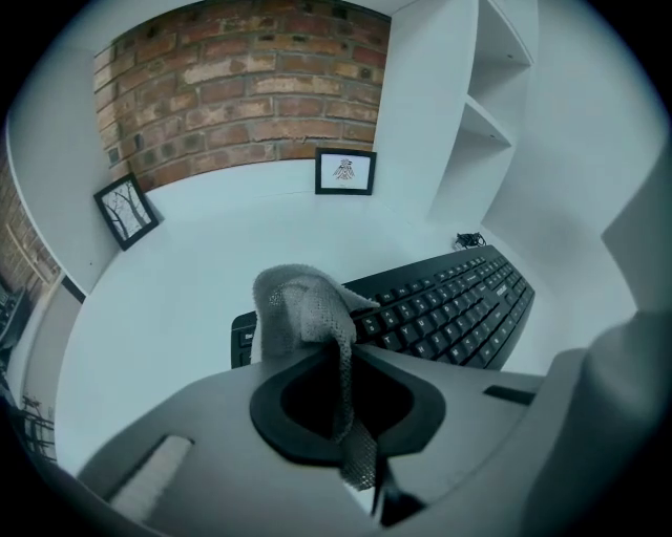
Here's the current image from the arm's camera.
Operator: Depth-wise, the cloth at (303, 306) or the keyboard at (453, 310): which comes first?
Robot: the cloth
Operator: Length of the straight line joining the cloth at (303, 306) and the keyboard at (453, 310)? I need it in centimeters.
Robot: 14.9 cm
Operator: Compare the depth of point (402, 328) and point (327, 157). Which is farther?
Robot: point (327, 157)
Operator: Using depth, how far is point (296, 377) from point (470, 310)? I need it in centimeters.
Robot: 18.5 cm
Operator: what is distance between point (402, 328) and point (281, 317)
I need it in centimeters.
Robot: 9.9 cm
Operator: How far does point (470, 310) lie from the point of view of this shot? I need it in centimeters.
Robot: 14.3 cm
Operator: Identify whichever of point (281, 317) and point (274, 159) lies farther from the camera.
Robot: point (274, 159)
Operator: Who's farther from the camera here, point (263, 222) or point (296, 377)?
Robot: point (263, 222)
